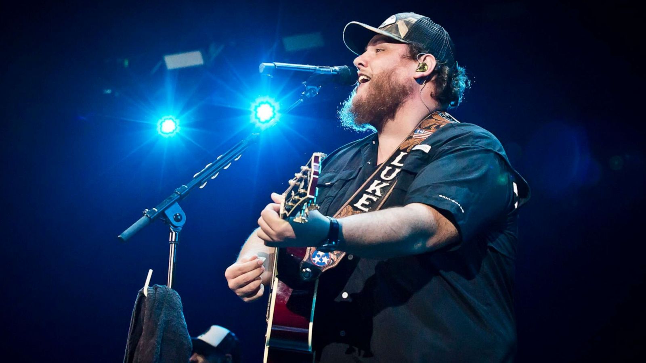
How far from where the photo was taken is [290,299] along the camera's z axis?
6.72 ft

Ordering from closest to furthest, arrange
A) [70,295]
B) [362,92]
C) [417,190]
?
[417,190]
[362,92]
[70,295]

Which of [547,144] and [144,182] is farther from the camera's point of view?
[144,182]

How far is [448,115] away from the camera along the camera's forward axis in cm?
265

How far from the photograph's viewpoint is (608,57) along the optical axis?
13.5 feet

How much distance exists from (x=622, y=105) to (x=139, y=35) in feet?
17.3

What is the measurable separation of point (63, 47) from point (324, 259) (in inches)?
184

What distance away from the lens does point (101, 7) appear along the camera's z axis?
5.05 metres

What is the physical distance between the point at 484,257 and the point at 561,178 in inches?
107

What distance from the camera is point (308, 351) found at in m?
1.99

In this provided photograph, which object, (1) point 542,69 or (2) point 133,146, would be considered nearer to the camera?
(1) point 542,69

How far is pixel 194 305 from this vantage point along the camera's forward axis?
5.55m

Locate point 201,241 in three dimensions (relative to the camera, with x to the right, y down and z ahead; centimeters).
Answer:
(-157, 77, 563)

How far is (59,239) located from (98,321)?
1076mm

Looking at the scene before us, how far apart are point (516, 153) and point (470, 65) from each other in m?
1.05

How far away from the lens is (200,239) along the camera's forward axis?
5633 mm

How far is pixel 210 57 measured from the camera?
5.51m

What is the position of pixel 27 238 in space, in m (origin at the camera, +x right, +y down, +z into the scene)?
(-3.39, 0.65, 5.01)

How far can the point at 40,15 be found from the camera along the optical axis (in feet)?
16.1

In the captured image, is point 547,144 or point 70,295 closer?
point 547,144

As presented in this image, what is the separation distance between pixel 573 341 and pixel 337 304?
2.90 meters

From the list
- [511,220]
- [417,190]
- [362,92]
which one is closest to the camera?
[417,190]

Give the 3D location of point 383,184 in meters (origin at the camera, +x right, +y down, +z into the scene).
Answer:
(0.30, 0.02, 2.18)
